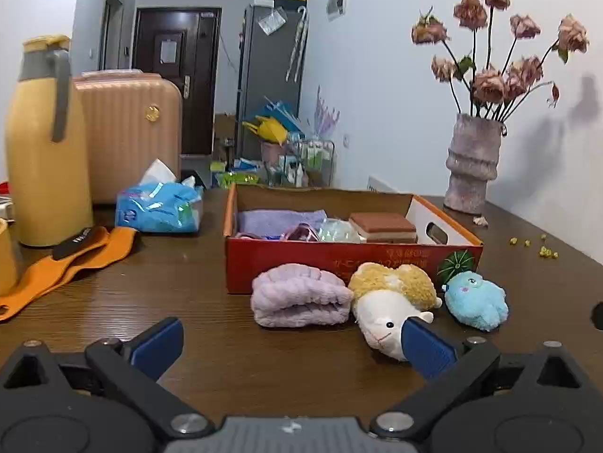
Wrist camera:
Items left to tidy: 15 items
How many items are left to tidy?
15 items
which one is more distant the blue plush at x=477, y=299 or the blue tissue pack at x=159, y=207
the blue tissue pack
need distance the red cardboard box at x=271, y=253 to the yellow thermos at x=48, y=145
34 cm
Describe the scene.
A dark wooden table holds an open box, soft plush items, a pack of tissues or wipes, a yellow jug and a vase of dried flowers. Behind it are a pink suitcase, a dark door and a grey fridge-like cabinet. Two gripper jaws with blue pads reach in from the bottom.
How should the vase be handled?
Gently, keeping it upright
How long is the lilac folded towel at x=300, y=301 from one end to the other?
10 cm
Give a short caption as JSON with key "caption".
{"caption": "Household items and soft toys on a dark wooden table"}
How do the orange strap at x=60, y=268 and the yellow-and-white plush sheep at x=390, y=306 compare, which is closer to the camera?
the yellow-and-white plush sheep
